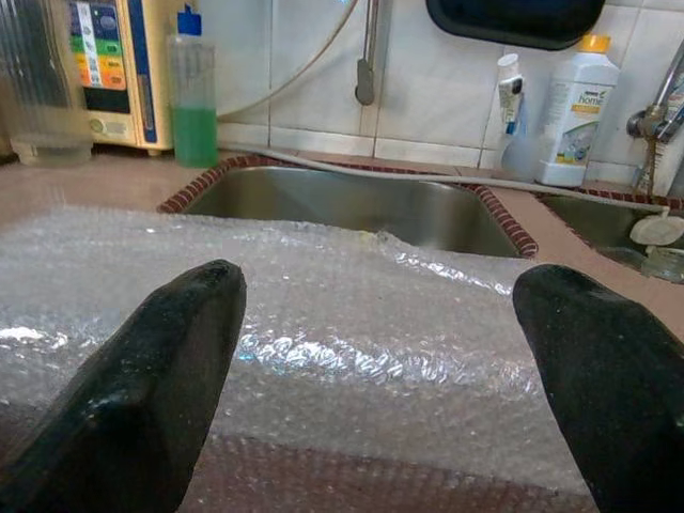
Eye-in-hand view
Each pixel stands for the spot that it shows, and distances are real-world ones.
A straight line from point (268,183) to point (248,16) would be 0.27 m long.
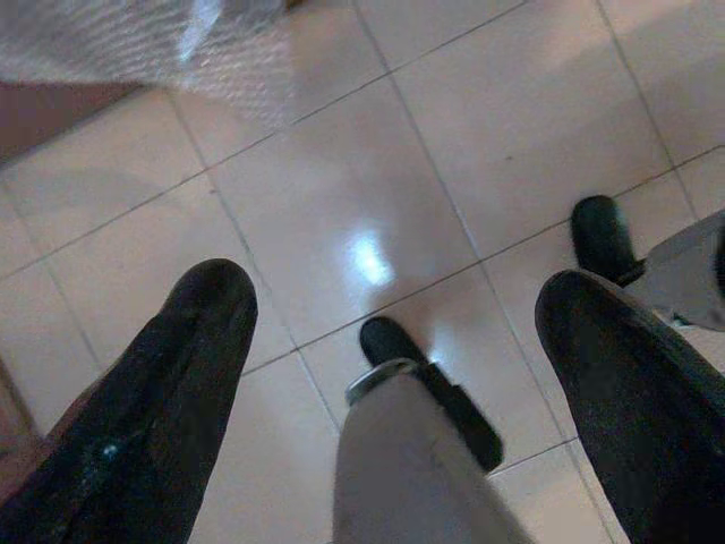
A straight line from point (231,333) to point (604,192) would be 0.64 m long.
